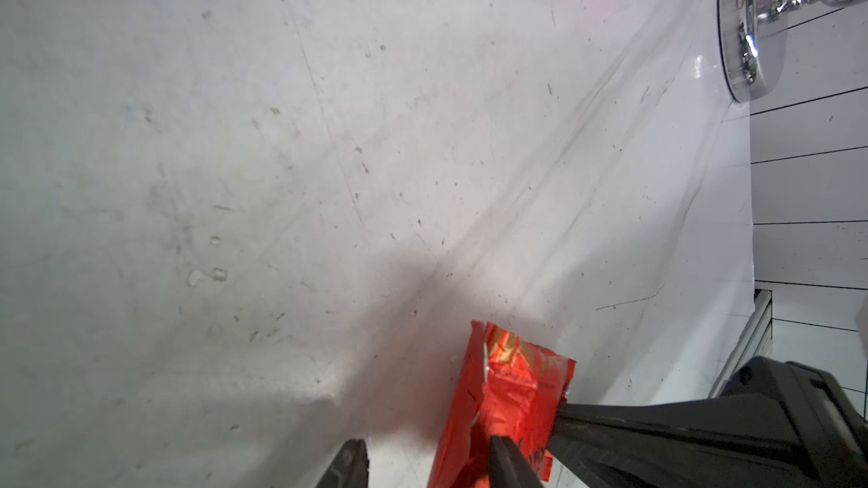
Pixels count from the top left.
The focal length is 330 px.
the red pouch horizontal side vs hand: Right.
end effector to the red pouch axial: 18 mm.
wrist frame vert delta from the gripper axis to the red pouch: 8 mm up.
